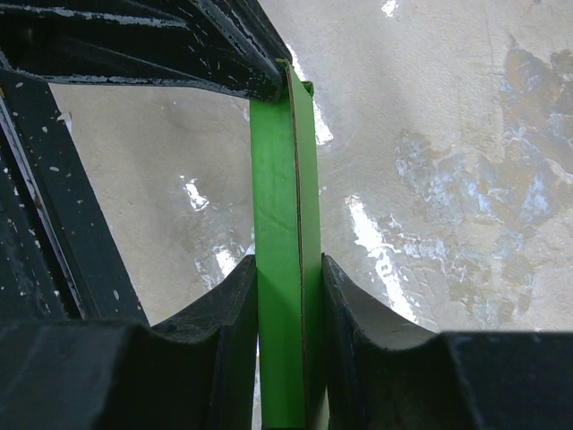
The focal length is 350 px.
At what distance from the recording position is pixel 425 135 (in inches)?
8.21

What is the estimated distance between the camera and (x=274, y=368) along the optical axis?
119 millimetres

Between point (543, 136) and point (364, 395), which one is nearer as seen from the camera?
point (364, 395)

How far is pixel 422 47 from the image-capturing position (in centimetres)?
21.1

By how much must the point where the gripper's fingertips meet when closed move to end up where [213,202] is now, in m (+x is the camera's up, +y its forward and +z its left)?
(0.028, 0.061, 0.046)

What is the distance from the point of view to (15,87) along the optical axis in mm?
229

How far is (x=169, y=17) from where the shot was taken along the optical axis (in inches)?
3.63

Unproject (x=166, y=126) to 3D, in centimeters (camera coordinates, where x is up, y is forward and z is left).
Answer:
(5.7, 21.4, 7.8)

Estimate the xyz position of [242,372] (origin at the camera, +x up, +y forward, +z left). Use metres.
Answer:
(-0.036, 0.083, 0.012)

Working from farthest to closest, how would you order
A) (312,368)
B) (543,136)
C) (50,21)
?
(543,136)
(312,368)
(50,21)

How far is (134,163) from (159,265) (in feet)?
0.210

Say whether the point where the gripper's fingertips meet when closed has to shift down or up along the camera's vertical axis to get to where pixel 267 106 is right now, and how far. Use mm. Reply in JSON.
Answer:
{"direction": "up", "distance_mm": 59}

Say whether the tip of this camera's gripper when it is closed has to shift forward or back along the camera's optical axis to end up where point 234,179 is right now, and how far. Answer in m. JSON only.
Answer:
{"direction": "forward", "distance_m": 0.062}

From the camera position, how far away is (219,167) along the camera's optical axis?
212 millimetres

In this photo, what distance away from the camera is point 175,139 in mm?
213

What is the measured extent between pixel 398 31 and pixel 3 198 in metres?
0.261

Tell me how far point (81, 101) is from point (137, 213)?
0.079 m

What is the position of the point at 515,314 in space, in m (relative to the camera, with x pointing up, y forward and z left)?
(-0.055, 0.203, -0.129)

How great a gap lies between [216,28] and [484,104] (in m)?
0.177

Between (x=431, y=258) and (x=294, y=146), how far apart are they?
0.405ft

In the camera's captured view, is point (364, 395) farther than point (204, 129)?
No

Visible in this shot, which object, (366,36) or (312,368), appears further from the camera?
(366,36)

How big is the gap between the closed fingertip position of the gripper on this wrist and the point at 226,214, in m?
0.075

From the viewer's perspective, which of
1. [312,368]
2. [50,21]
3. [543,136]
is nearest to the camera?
[50,21]

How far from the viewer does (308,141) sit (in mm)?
130

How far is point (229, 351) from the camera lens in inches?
2.65

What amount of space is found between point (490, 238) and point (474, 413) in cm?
20.3
